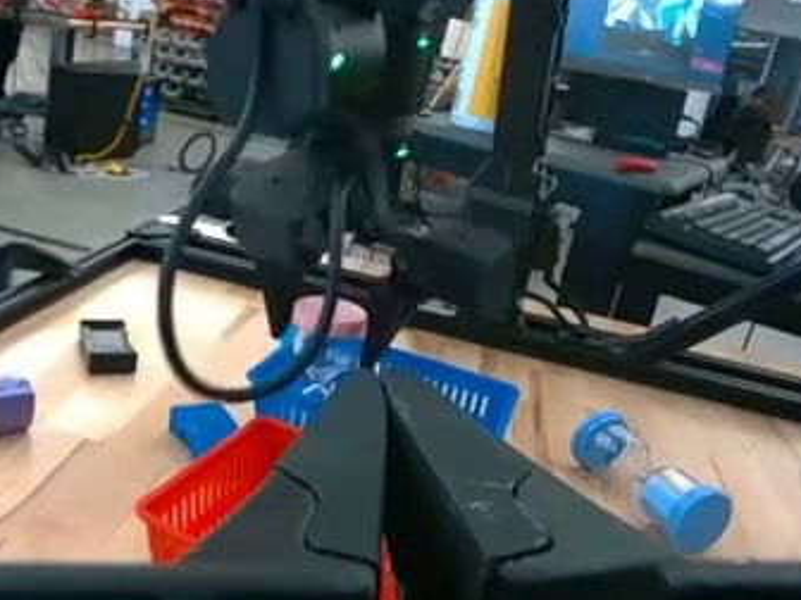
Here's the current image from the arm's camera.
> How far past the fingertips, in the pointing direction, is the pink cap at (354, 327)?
32.6 cm
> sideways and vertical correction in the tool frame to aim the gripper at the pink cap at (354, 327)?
1.5 cm right, 13.8 cm down
